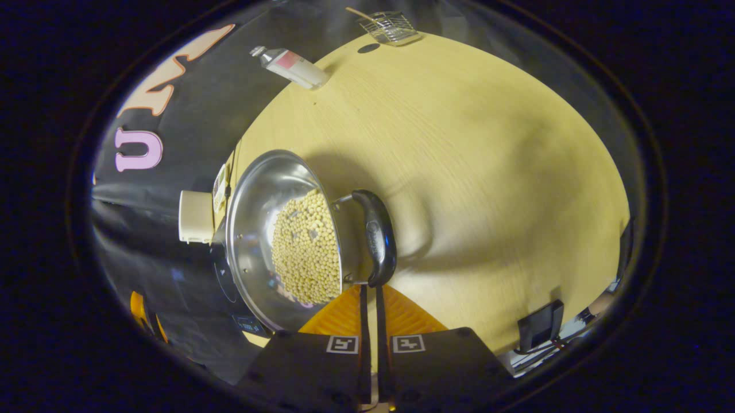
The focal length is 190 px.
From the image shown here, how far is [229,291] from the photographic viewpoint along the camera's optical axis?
1.124 feet

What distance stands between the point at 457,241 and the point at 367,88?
28.1 centimetres

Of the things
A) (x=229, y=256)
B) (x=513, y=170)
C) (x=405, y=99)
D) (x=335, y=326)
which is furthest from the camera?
(x=229, y=256)

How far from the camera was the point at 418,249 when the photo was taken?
178 millimetres

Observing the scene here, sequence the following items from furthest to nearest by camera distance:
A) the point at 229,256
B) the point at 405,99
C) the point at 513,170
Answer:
the point at 229,256
the point at 405,99
the point at 513,170

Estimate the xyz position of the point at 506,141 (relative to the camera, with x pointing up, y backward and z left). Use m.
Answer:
(0.082, -0.137, -0.142)

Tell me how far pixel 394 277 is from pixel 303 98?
0.427 metres

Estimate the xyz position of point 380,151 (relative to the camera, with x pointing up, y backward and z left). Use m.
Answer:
(0.082, -0.210, -0.014)

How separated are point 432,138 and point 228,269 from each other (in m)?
0.504

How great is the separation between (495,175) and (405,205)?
102 mm

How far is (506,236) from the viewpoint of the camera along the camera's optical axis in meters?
0.135

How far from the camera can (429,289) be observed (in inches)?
6.57

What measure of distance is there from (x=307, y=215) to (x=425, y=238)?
6.54 inches

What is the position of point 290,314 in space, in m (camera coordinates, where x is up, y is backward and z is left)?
(-0.187, -0.232, 0.124)

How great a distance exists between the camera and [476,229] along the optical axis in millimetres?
151

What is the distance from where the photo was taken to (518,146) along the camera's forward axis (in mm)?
130

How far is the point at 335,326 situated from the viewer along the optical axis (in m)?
0.083

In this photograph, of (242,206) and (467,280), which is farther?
(242,206)

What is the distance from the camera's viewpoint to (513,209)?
0.439ft

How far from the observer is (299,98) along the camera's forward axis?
0.326m

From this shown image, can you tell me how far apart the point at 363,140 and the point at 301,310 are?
0.995ft

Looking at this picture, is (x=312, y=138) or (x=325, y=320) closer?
(x=325, y=320)
